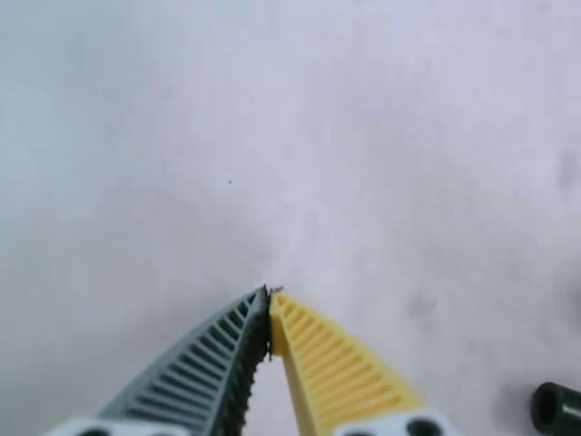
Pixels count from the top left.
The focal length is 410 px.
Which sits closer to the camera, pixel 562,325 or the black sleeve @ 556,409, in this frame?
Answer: In the depth comparison of pixel 562,325 and the black sleeve @ 556,409, the closer one is the black sleeve @ 556,409.
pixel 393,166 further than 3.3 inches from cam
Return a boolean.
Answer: True
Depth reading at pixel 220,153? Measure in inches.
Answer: The camera's distance to pixel 220,153 comes out to 6.7 inches.
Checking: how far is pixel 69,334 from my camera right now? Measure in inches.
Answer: In camera coordinates, pixel 69,334 has a depth of 6.0 inches.
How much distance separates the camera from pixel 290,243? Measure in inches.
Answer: The depth of pixel 290,243 is 6.4 inches.
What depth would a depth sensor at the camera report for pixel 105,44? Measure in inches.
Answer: From the lens, pixel 105,44 is about 7.1 inches away.
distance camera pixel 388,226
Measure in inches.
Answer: Relative to the camera, pixel 388,226 sits at a depth of 6.5 inches.
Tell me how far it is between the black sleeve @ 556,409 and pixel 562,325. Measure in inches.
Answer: A string stretched from the black sleeve @ 556,409 to pixel 562,325 would measure 1.4 inches.
